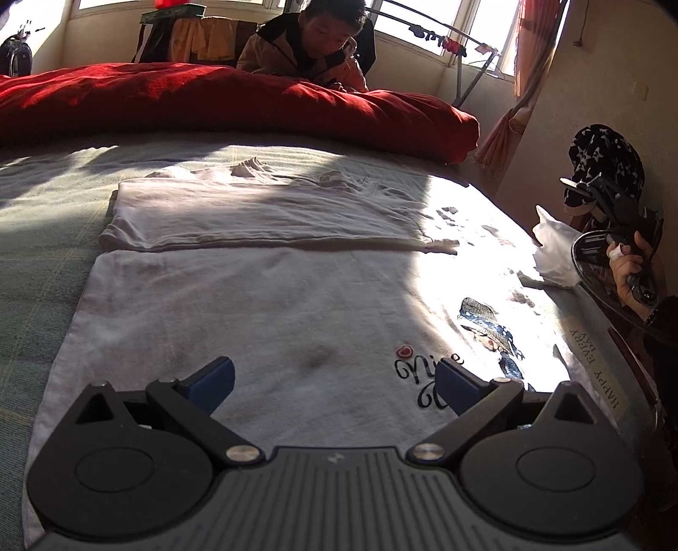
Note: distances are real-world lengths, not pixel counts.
How long would a straight line from the spot at pixel column 413, row 83 to the spot at pixel column 463, row 34 be?
Answer:
73.6 centimeters
Estimate how far from the lens the spot at pixel column 463, row 34 is.
Answer:
143.1 centimeters
Which sits further from the lens, the spot at pixel column 413, row 83 or the spot at pixel column 463, row 121?
Answer:
The spot at pixel column 413, row 83
Is the spot at pixel column 477, row 70 nearer the camera than the spot at pixel column 305, row 439, or is it the reverse?
Answer:
The spot at pixel column 305, row 439
what is distance between the spot at pixel column 427, row 214 and the spot at pixel column 305, row 439
Answer:
36.3 centimeters
Can you measure the spot at pixel column 477, row 70 to the spot at pixel column 463, row 121?
Answer:
159.8 centimeters
please estimate depth for the spot at pixel column 427, row 214
Answer:
42.9 centimeters
